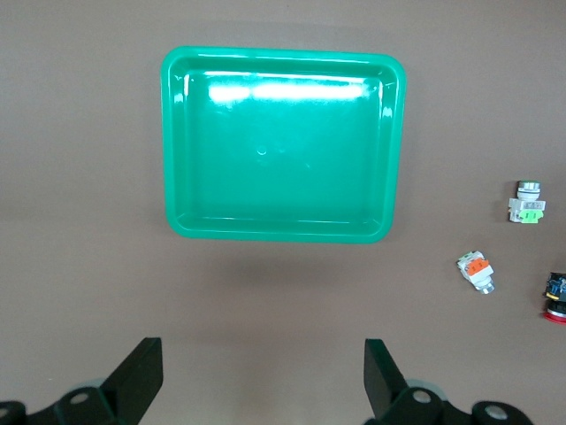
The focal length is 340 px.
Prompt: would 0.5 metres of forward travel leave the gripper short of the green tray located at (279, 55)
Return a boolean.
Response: False

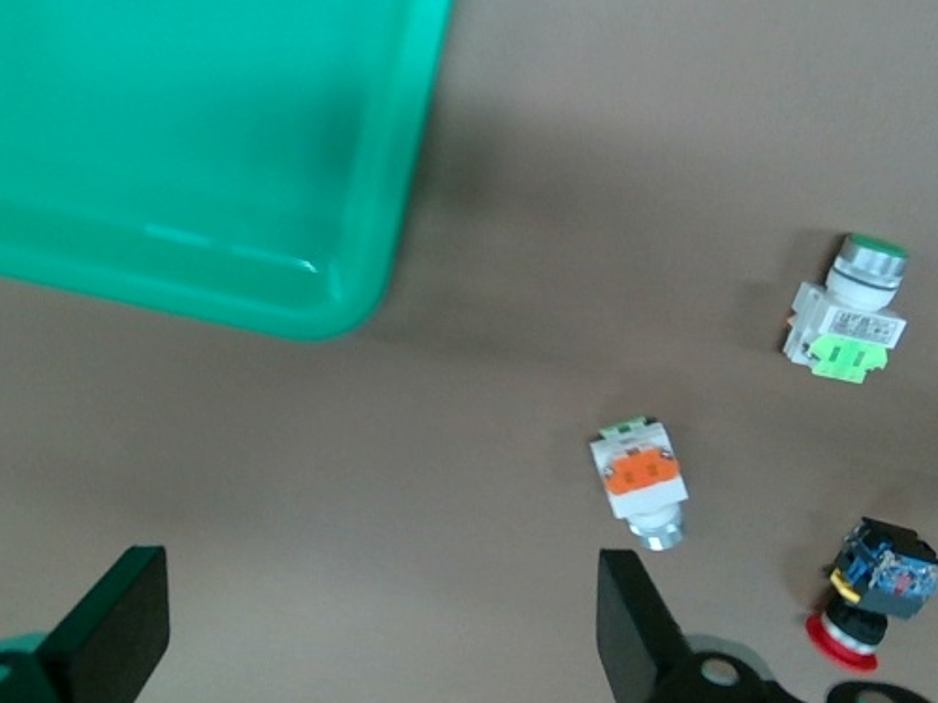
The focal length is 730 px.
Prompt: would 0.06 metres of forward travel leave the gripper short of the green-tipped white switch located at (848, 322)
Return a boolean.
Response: True

